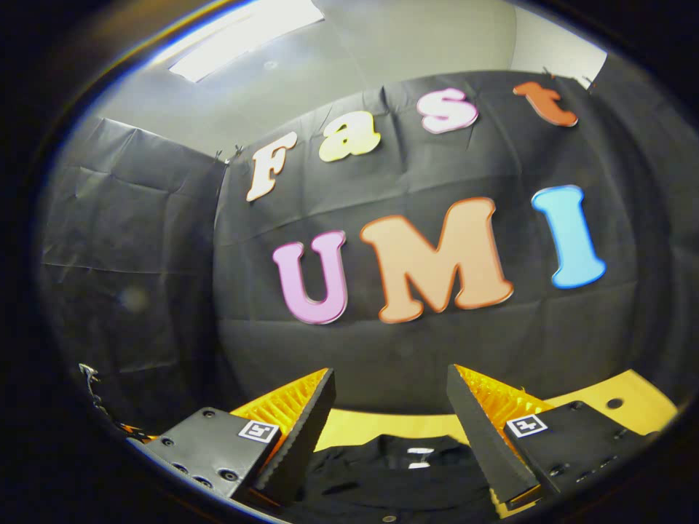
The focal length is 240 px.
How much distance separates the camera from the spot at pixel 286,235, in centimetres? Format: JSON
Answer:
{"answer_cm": 78.9}
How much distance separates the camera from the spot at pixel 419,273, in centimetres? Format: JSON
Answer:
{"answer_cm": 56.7}
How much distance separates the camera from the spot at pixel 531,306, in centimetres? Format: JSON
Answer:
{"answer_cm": 42.9}
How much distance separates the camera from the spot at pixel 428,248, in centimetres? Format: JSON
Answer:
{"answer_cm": 56.4}
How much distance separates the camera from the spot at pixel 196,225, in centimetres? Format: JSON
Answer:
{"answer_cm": 90.7}
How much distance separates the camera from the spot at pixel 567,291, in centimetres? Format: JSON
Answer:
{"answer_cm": 38.7}
